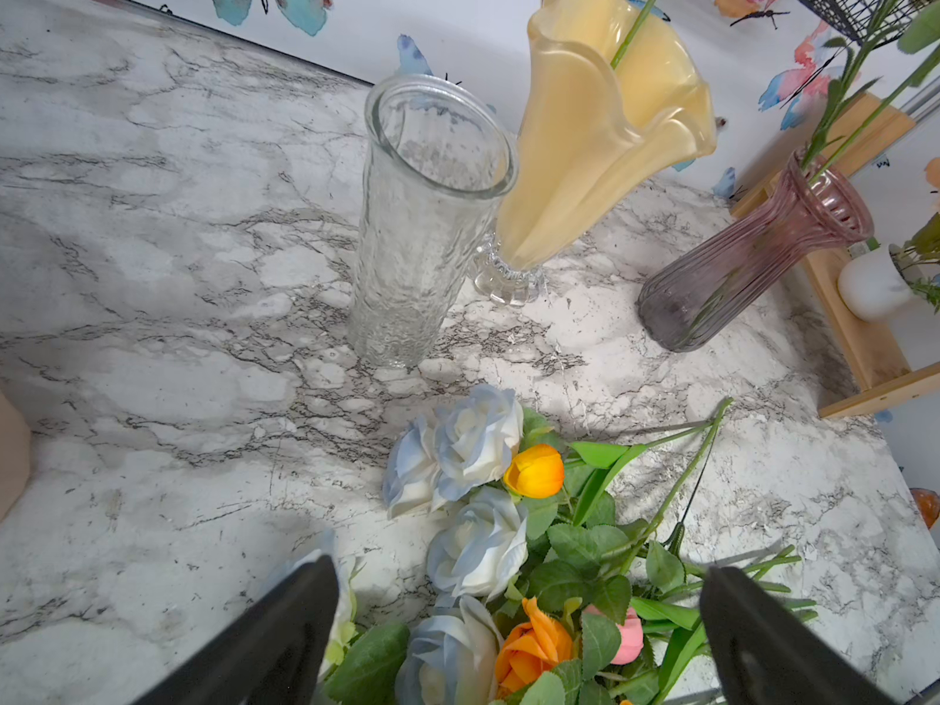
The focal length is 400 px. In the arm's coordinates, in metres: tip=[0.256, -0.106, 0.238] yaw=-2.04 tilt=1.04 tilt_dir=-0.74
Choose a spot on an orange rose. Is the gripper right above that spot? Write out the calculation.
Orange rose: at (537, 644)
Where the gripper would land: (383, 592)
Error right in the image ≈ 0.071 m
Error up in the image ≈ -0.023 m
Image right, in the arm's axes = (cos(yaw), sin(yaw)) = (cos(-2.04), sin(-2.04)) = (-0.452, -0.892)
Image up, in the arm's axes = (-sin(yaw), cos(yaw)) = (0.892, -0.452)
Move = error right · image right + error up · image up = 0.071 · (-0.452, -0.892) + (-0.023) · (0.892, -0.452) = (-0.053, -0.053) m
New position = tip + move = (0.256, -0.106) + (-0.053, -0.053) = (0.203, -0.159) m
Length of the move = √((-0.053)² + (-0.053)²) = 0.075 m
Lined up (within 0.02 m)? 0.075 ≥ 0.02, so no
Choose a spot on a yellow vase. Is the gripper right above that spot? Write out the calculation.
Yellow vase: at (612, 123)
Where the gripper would land: (383, 592)
Error right in the image ≈ 0.060 m
Error up in the image ≈ 0.215 m
Image right, in the arm's axes = (cos(yaw), sin(yaw)) = (cos(-2.04), sin(-2.04)) = (-0.452, -0.892)
Image up, in the arm's axes = (-sin(yaw), cos(yaw)) = (0.892, -0.452)
Move = error right · image right + error up · image up = 0.060 · (-0.452, -0.892) + 0.215 · (0.892, -0.452) = (0.165, -0.151) m
New position = tip + move = (0.256, -0.106) + (0.165, -0.151) = (0.421, -0.257) m
Length of the move = √(0.165² + (-0.151)²) = 0.224 m
Lined up (within 0.02 m)? 0.224 ≥ 0.02, so no
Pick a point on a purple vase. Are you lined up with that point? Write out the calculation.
Purple vase: at (812, 216)
Where the gripper would land: (383, 592)
Error right in the image ≈ 0.275 m
Error up in the image ≈ 0.255 m
Image right, in the arm's axes = (cos(yaw), sin(yaw)) = (cos(-2.04), sin(-2.04)) = (-0.452, -0.892)
Image up, in the arm's axes = (-sin(yaw), cos(yaw)) = (0.892, -0.452)
Move = error right · image right + error up · image up = 0.275 · (-0.452, -0.892) + 0.255 · (0.892, -0.452) = (0.103, -0.361) m
New position = tip + move = (0.256, -0.106) + (0.103, -0.361) = (0.359, -0.467) m
Length of the move = √(0.103² + (-0.361)²) = 0.375 m
Lined up (within 0.02 m)? 0.375 ≥ 0.02, so no
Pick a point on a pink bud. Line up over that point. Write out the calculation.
Pink bud: at (631, 630)
Where the gripper would land: (383, 592)
Error right in the image ≈ 0.142 m
Error up in the image ≈ -0.019 m
Image right, in the arm's axes = (cos(yaw), sin(yaw)) = (cos(-2.04), sin(-2.04)) = (-0.452, -0.892)
Image up, in the arm's axes = (-sin(yaw), cos(yaw)) = (0.892, -0.452)
Move = error right · image right + error up · image up = 0.142 · (-0.452, -0.892) + (-0.019) · (0.892, -0.452) = (-0.081, -0.118) m
New position = tip + move = (0.256, -0.106) + (-0.081, -0.118) = (0.175, -0.224) m
Length of the move = √((-0.081)² + (-0.118)²) = 0.143 m
Lined up already (within 0.02 m)? 0.143 ≥ 0.02, so no
